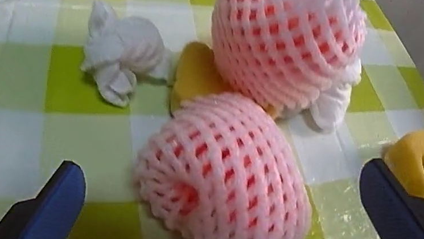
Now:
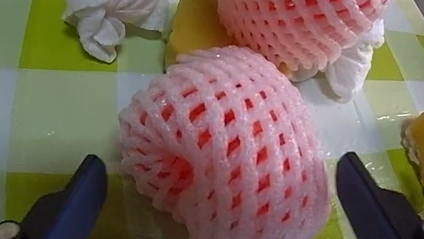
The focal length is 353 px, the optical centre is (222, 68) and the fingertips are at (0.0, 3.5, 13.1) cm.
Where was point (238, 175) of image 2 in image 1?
[233, 197]
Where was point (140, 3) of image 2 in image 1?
[148, 56]
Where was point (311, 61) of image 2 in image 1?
[294, 103]
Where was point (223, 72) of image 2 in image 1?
[220, 118]
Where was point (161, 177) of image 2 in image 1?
[173, 201]
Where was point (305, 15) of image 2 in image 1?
[284, 70]
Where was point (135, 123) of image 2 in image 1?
[152, 159]
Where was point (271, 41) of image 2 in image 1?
[259, 88]
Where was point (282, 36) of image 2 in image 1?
[267, 85]
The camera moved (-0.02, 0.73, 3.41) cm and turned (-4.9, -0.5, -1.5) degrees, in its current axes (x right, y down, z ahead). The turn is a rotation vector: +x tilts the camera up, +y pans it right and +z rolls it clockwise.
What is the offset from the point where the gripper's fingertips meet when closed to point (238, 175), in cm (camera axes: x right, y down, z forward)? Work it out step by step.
In image 1: (233, 197)
Lens distortion: too large to triangulate
Estimated depth ≈ 10.6 cm
Right of the camera = (x − centre x) × depth ÷ focal length = (238 − 222) × 10.6 ÷ 353 = 0.5 cm
Down from the camera = (y − centre y) × depth ÷ focal length = (175 − 68) × 10.6 ÷ 353 = 3.2 cm
From the fingertips = (right, down, depth) − fingertips = (0.5, 3.2, 10.6) − (0.0, 3.5, 13.1) = (0.5, -0.3, -2.5) cm
If I closed now, would that point be between the fingertips? yes
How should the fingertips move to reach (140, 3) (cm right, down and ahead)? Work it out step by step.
In image 1: (148, 56)
Lens distortion: too large to triangulate
Estimated depth ≈ 17.5 cm
Right of the camera ≈ -4.2 cm
Down from the camera ≈ -3.4 cm
From the fingertips = (right, down, depth) − fingertips = (-4.2, -3.4, 17.5) − (0.0, 3.5, 13.1) = (-4.2, -6.9, 4.4) cm
If I closed now, would that point be between the fingertips? no
